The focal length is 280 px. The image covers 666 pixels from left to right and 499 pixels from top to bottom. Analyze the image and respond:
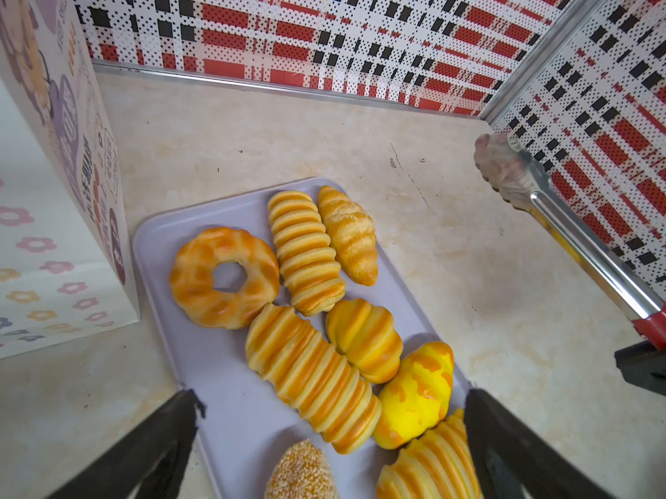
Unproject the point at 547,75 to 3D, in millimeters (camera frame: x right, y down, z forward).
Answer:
(498, -380, 652)

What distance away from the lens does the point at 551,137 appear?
0.660 metres

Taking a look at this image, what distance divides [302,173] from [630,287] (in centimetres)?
36.9

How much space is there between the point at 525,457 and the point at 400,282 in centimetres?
31.1

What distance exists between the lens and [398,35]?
54.1 centimetres

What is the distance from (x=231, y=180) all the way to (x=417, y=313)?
29.3 centimetres

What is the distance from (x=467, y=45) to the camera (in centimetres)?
59.7

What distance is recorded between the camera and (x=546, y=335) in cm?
43.5

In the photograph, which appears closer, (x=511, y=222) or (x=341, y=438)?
(x=341, y=438)

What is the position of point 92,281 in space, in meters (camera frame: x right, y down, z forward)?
(-0.157, 0.020, 0.182)

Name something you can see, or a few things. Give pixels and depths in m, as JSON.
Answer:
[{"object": "flat lilac plastic tray", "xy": [223, 379], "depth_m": 0.260}]

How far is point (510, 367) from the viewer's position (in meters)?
0.381

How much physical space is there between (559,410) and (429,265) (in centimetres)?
24.0

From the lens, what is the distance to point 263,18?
450 mm

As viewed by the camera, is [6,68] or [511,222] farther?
[511,222]

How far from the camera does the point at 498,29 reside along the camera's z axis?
58.3 centimetres

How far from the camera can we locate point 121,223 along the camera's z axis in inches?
10.37

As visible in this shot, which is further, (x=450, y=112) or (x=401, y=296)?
(x=450, y=112)
